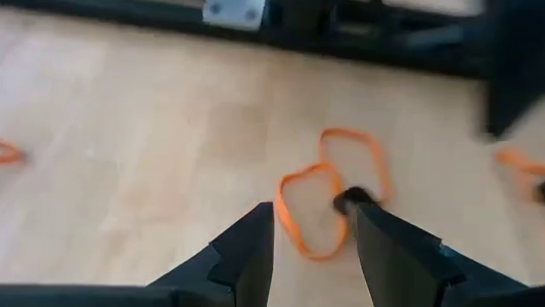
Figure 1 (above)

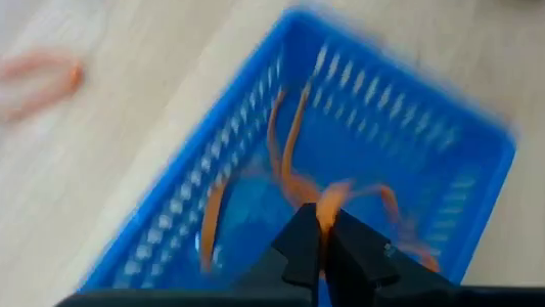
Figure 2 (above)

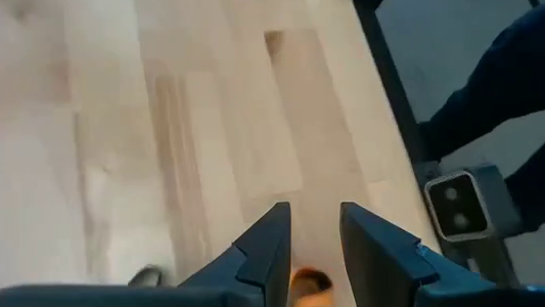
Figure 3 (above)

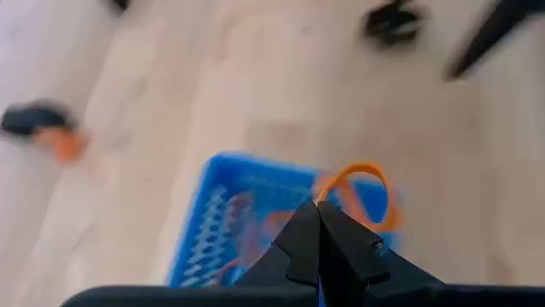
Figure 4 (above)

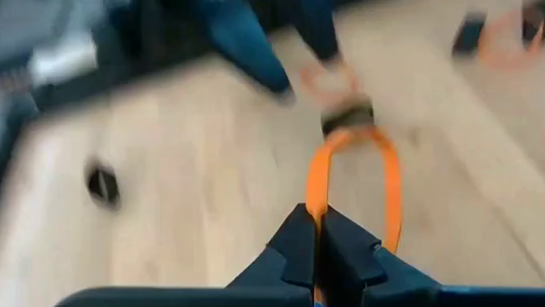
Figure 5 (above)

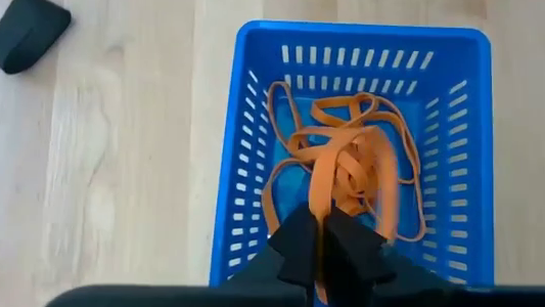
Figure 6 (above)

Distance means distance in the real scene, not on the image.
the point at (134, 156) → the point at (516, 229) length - 23.1 cm
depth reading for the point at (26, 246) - 20.8 cm
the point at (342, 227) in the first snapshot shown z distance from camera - 22.0 cm
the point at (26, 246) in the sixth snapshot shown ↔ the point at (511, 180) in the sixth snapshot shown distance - 29.5 cm
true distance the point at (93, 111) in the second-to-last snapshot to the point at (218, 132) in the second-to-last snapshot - 20.9 cm
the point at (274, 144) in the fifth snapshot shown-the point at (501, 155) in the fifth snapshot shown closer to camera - the point at (501, 155) in the fifth snapshot shown
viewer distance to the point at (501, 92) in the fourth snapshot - 26.8 cm
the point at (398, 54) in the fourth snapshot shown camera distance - 29.1 cm
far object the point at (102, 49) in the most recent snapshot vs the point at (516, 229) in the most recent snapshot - the point at (102, 49) in the most recent snapshot
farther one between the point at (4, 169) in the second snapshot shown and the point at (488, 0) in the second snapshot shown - the point at (488, 0) in the second snapshot shown
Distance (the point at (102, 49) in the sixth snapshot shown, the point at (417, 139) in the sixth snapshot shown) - 21.3 cm
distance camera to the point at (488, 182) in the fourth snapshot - 24.0 cm
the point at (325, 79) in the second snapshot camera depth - 16.6 cm
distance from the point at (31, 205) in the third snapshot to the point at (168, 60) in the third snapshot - 12.8 cm
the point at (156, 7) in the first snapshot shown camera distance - 29.7 cm
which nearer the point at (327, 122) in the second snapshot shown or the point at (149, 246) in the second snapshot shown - the point at (149, 246) in the second snapshot shown
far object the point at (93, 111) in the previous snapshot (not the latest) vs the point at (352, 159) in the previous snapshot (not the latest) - the point at (93, 111) in the previous snapshot (not the latest)
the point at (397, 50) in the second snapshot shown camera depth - 21.0 cm
